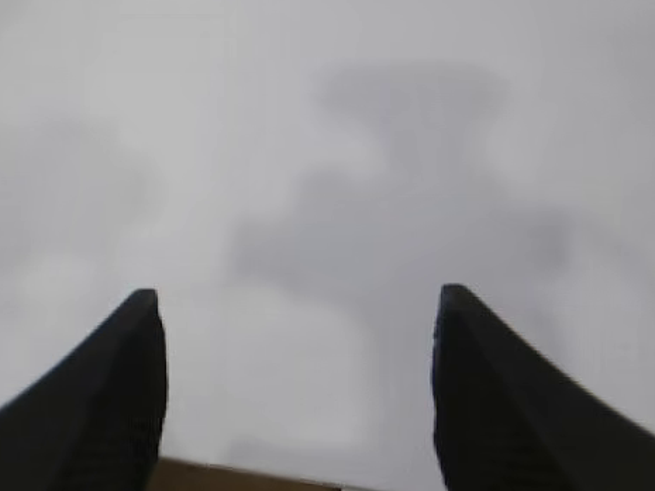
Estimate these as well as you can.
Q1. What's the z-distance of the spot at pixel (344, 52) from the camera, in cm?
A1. 40.9

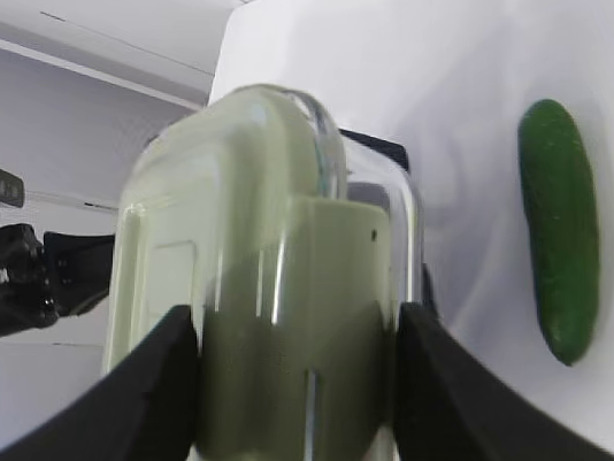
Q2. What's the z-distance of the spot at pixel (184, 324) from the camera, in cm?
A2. 10.5

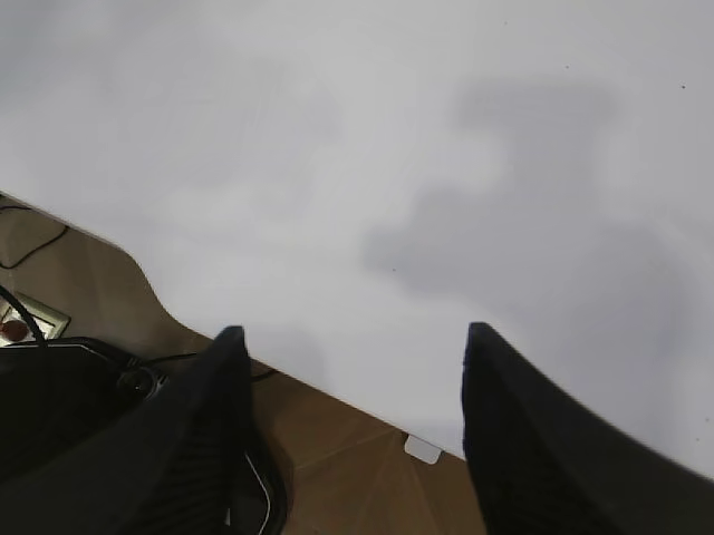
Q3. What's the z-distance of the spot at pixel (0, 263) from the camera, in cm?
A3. 104.0

